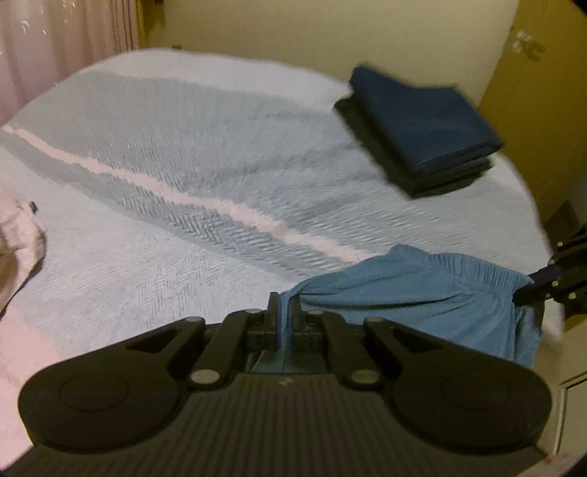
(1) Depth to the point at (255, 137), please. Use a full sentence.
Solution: The distance between the camera and the point at (255, 137) comes out to 0.438 m.
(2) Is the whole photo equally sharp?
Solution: No, the background, especially towards the upper right, looks softer and blurrier than the gripper in front.
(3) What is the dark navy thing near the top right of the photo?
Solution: It looks like a small stack of neatly folded dark cloth or clothing.
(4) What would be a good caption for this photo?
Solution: A black robotic gripper reaches over a striped bed cover where garments are being handled.
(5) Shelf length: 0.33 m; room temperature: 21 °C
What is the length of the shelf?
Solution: 0.33 m
